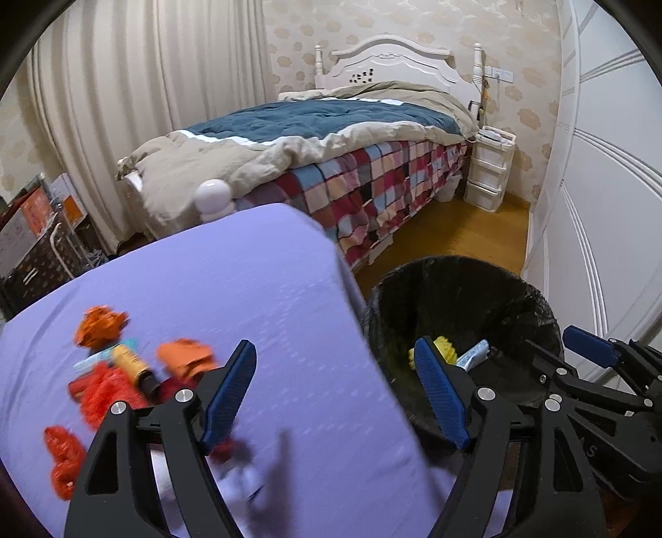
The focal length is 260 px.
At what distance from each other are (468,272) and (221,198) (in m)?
0.39

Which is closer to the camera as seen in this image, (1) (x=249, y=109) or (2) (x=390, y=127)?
(2) (x=390, y=127)

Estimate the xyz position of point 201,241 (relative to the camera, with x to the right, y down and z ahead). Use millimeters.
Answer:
(-169, -46, 291)

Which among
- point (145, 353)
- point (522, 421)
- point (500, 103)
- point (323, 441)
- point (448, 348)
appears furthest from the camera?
point (500, 103)

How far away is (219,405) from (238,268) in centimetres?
19.2

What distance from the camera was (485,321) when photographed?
1.167 ft

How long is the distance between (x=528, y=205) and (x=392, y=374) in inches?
81.33

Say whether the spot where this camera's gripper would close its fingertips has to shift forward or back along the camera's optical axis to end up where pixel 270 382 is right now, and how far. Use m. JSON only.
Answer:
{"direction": "forward", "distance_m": 0.027}

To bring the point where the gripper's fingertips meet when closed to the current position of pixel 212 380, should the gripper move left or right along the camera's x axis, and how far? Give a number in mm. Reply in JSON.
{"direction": "left", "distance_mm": 45}

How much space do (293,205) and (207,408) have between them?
47.8 cm

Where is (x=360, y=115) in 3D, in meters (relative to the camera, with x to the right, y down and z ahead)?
(0.087, -0.529, 0.699)

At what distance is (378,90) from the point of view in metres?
1.45

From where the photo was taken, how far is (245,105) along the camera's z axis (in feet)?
5.79

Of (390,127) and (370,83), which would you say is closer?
(390,127)

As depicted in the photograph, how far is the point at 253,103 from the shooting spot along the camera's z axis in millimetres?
1792

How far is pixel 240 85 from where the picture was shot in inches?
63.47

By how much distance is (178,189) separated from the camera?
0.40 m

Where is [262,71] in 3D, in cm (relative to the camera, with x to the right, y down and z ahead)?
(-64.2, -186.3, 165.3)

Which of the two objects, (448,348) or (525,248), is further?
(525,248)

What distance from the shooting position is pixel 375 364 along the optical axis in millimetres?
166

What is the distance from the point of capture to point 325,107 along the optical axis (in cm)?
102.9

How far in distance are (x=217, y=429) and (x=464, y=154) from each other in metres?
1.85

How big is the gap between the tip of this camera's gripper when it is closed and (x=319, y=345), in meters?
0.05

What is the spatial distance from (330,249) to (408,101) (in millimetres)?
1557

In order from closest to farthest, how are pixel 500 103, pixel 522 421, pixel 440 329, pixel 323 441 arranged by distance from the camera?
1. pixel 522 421
2. pixel 323 441
3. pixel 440 329
4. pixel 500 103

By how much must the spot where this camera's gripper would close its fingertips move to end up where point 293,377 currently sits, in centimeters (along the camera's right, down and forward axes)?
(-2.6, 3.2, 2.9)

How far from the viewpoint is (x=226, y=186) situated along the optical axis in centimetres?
33.9
